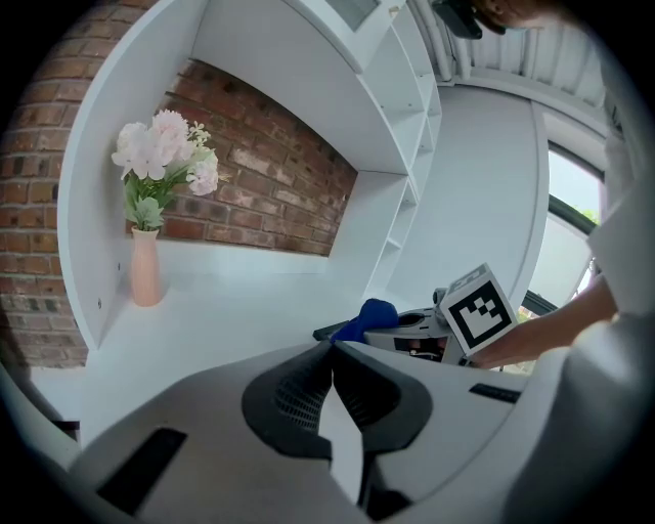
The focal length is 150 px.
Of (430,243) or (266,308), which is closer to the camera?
(266,308)

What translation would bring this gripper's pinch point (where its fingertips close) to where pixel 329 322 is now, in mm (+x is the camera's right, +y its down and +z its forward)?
(-11, 91, 253)

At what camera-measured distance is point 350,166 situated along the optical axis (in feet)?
2.294

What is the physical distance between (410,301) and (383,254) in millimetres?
308

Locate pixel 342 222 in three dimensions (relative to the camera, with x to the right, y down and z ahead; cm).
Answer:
(5.3, -18.3, 67.4)

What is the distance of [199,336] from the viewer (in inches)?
7.30

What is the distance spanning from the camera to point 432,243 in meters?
0.737

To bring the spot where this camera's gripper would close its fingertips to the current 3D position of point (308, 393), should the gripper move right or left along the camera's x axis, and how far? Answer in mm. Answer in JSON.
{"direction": "left", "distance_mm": 21}

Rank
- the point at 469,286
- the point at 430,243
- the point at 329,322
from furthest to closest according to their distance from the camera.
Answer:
the point at 430,243, the point at 329,322, the point at 469,286

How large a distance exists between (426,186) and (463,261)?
0.452 m

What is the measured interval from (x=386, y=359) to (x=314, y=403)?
0.178 ft

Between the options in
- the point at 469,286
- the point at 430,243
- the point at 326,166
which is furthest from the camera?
the point at 430,243

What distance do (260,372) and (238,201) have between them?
0.497 metres

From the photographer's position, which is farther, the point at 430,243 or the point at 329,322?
the point at 430,243

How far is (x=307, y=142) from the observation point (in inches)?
19.34

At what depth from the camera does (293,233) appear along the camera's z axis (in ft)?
2.045

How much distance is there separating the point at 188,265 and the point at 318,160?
22.88 inches

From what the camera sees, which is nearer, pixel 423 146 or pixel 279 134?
pixel 279 134

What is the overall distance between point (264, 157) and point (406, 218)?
0.705 metres

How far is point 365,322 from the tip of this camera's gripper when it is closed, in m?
0.134

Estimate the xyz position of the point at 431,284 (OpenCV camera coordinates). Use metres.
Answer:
(0.550, 0.111, 0.757)

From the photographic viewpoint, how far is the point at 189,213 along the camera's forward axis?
0.326 metres

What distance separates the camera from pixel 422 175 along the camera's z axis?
2.280ft

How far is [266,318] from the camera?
29.7 centimetres

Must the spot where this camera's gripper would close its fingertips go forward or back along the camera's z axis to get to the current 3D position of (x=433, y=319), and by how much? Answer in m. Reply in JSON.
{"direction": "forward", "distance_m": 0.067}

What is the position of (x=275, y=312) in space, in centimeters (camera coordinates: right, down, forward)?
(-12.2, 10.9, 32.7)

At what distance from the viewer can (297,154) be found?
485mm
